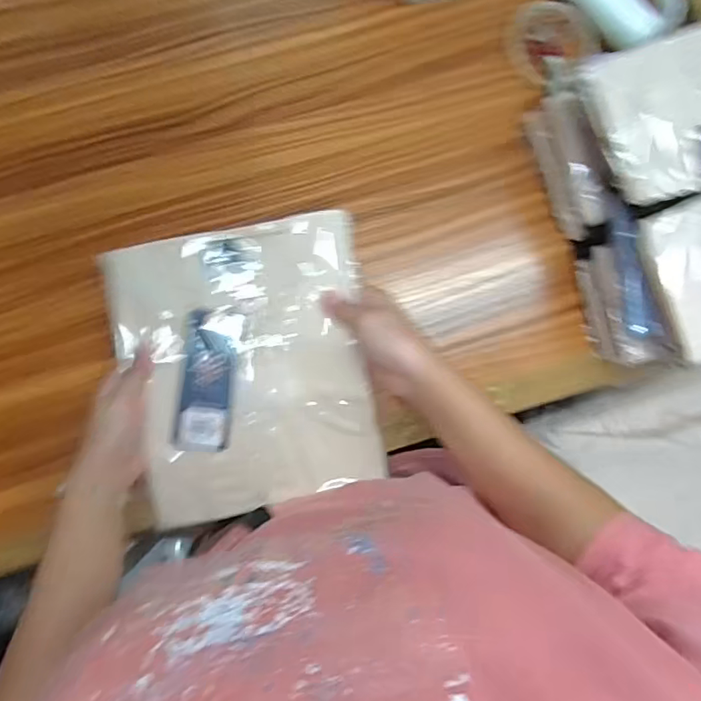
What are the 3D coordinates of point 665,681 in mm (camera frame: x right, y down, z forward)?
(113, 119, 188)

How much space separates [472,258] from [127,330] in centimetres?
32.9

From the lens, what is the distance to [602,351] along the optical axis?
0.517 metres

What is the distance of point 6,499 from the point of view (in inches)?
19.69

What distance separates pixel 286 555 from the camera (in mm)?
269

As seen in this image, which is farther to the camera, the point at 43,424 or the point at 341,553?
the point at 43,424

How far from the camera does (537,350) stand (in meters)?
0.519

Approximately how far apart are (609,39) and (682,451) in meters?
0.550

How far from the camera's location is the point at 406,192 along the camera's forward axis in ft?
1.757

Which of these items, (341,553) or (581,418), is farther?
(581,418)

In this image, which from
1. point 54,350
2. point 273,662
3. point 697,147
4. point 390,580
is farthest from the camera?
point 54,350

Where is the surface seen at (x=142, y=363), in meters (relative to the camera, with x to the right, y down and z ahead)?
(-0.179, 0.011, 0.454)

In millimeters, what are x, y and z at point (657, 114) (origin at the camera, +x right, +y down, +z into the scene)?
(239, -184, 409)

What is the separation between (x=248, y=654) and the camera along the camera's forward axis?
8.43 inches

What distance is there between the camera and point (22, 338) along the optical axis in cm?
49.9

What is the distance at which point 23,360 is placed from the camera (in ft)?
1.639

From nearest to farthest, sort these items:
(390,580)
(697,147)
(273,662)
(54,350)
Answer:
1. (273,662)
2. (390,580)
3. (697,147)
4. (54,350)

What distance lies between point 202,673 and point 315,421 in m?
0.280

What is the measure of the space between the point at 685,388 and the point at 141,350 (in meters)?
0.728

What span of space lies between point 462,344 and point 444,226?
0.122 metres

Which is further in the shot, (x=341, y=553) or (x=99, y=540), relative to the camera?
(x=99, y=540)

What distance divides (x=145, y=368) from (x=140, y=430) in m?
0.054

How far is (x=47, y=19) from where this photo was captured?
534mm
